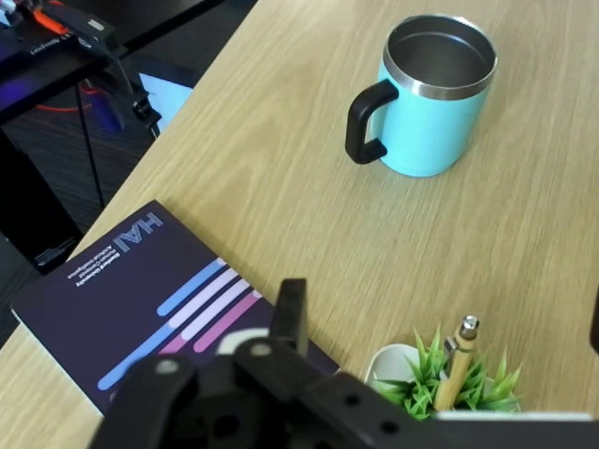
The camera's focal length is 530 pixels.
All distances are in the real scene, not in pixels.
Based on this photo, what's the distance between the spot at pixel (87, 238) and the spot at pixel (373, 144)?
9.8 in
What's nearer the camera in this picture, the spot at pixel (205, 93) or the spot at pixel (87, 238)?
The spot at pixel (87, 238) is closer.
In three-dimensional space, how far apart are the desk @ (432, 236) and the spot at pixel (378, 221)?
Around 1.9 in, point to point.
